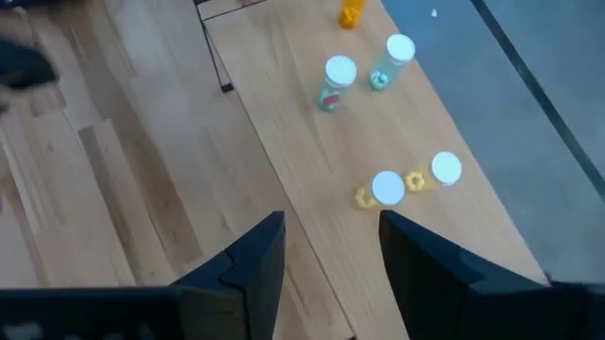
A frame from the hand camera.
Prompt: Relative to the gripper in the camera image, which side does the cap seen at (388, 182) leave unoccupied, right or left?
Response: left

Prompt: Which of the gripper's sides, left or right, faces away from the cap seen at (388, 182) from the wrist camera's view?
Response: left

